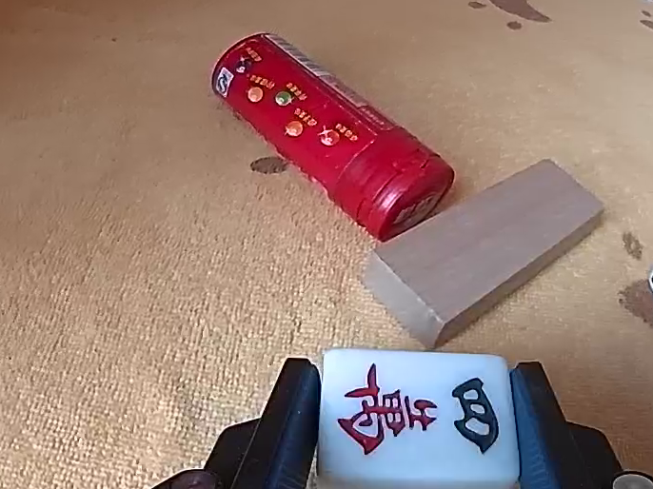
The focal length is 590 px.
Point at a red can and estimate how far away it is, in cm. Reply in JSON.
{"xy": [389, 181], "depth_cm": 16.6}
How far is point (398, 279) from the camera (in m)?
0.157
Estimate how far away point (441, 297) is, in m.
0.156
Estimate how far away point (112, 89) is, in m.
0.201
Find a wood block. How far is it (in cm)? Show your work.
Pixel: (458, 262)
Edge pixels: (454, 205), (516, 288)
Apparent size = sqrt((516 - 454)**2 + (288 - 205)**2) = 104 px
True size ~ 3.2 cm
Depth = focal length * true size / apparent size = 590 * 3.2 / 104 = 18.2 cm
